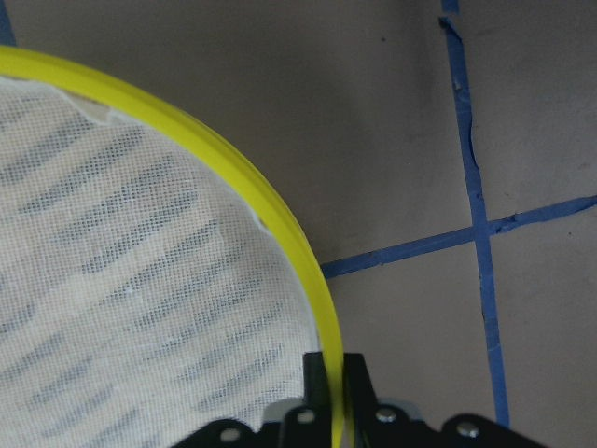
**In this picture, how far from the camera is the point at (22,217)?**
5.9 inches.

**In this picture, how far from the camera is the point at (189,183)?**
5.9 inches.

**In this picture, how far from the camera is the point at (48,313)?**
6.3 inches.

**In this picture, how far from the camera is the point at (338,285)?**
10.6 inches.

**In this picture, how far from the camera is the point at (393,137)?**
10.2 inches.

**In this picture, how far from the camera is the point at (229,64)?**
9.3 inches.

